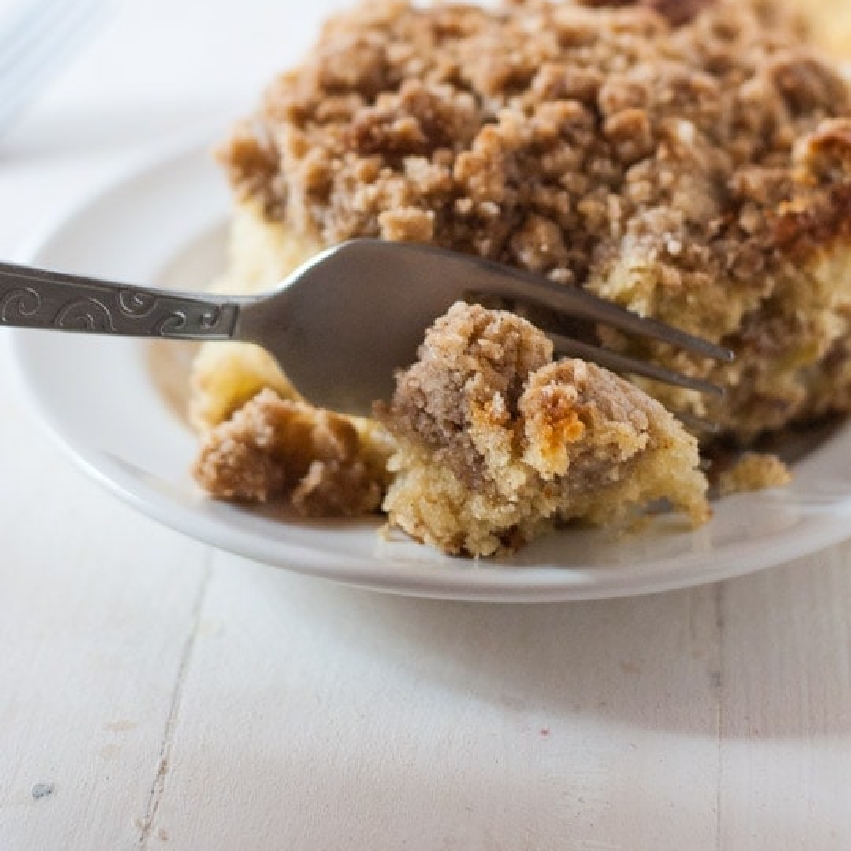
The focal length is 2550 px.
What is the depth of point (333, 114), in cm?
38.7
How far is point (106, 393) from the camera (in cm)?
38.6
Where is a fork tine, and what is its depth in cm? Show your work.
Position in the image: (598, 309)
Edge pixels: (487, 271), (733, 356)
Apparent size = sqrt((733 - 487)^2 + (356 - 271)^2) = 260 px
Real size: about 3.7 cm
Distance = focal length * real size / apparent size = 2550 * 3.7 / 260 = 36.3 cm
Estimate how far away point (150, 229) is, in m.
0.433
